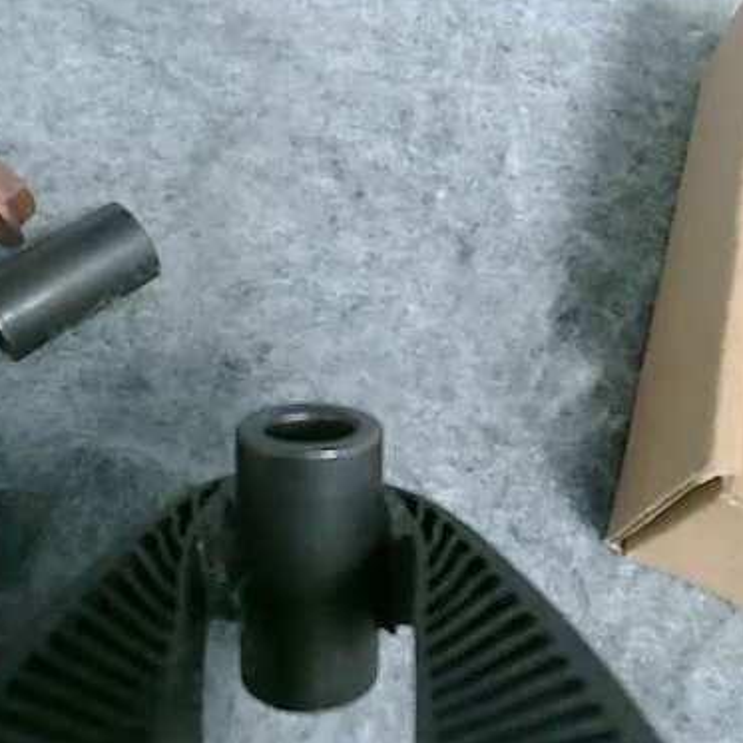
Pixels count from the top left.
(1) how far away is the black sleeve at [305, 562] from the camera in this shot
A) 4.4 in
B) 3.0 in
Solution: A
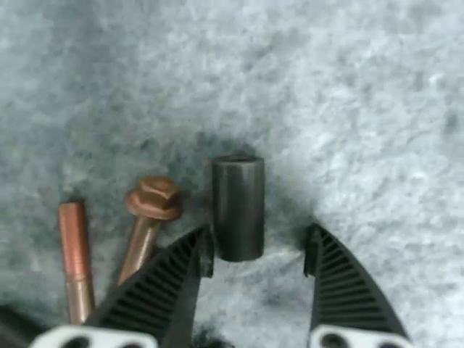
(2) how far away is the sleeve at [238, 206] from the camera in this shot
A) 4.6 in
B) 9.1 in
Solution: A
